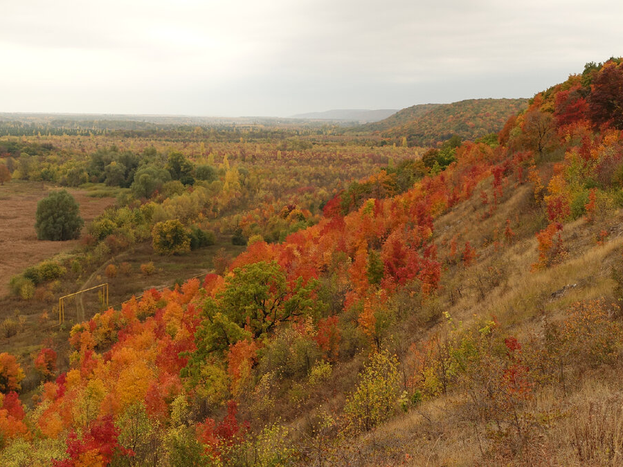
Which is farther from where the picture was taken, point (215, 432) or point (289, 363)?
point (289, 363)

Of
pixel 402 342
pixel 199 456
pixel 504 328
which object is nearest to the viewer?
pixel 199 456

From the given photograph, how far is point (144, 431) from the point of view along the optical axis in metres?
17.0

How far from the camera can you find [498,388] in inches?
327

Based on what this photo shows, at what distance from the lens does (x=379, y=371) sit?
14.3 m

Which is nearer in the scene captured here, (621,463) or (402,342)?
(621,463)

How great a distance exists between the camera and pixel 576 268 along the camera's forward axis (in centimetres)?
1691

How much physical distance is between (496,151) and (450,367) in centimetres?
4501

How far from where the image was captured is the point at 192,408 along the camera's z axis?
2411cm

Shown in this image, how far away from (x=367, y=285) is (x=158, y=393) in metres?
16.0

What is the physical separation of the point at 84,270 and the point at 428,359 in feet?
237

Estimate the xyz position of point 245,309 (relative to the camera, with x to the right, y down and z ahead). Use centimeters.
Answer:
(-475, 554, 2877)

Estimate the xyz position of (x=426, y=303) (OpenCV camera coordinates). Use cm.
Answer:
(672, 408, 2270)

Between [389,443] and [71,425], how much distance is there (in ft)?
81.4

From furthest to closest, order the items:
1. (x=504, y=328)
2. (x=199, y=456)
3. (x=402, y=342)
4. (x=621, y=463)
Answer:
1. (x=402, y=342)
2. (x=504, y=328)
3. (x=199, y=456)
4. (x=621, y=463)

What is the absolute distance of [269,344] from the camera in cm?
2423

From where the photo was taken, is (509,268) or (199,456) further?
(509,268)

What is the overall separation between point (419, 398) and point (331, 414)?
3319 mm

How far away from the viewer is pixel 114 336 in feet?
160

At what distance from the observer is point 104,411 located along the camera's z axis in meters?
26.4

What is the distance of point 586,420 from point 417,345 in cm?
1200

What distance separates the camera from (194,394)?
83.9ft

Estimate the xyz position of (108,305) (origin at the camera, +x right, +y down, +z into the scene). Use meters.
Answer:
(-29.93, 10.66, 59.30)
